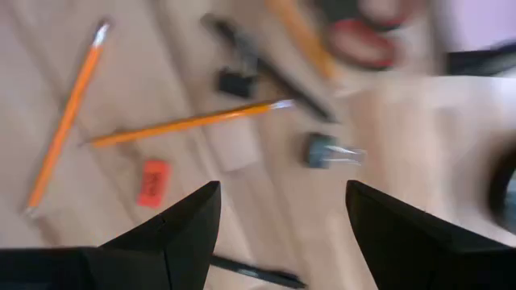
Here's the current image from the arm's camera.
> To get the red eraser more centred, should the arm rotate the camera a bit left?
yes
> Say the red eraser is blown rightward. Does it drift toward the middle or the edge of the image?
the middle
